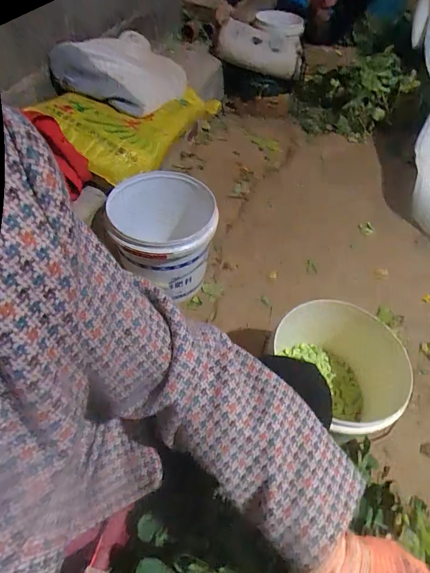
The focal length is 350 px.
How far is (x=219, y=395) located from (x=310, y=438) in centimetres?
9.8

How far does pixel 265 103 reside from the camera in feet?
4.86

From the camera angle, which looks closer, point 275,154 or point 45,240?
point 45,240

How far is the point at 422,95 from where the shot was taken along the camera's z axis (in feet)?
4.86

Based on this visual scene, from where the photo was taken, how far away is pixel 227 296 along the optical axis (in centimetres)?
97.8

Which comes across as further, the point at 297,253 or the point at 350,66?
the point at 350,66

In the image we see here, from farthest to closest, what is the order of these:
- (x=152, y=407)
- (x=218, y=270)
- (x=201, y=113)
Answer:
(x=201, y=113), (x=218, y=270), (x=152, y=407)

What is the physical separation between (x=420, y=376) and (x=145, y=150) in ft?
2.87

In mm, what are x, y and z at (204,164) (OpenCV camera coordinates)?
(-37, -441, 1270)

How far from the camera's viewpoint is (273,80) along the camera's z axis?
144.9 centimetres

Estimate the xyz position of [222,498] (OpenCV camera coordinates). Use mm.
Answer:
(12, 318, 529)

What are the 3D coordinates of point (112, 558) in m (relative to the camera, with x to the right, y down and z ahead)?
(-0.149, 0.395, 0.512)

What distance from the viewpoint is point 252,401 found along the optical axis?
0.35 meters

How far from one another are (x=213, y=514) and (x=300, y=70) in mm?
1713

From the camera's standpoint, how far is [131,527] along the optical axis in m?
0.54

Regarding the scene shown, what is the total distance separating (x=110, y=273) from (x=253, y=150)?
125.2 centimetres

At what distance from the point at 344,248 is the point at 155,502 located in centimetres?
96.7

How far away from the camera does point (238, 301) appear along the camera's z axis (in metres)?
0.97

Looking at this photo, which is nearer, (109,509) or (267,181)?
(109,509)

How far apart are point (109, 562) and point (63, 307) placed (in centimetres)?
49.8

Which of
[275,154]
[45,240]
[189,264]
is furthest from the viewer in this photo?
[275,154]

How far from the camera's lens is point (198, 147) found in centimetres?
135.7

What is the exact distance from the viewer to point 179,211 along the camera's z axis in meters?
0.94
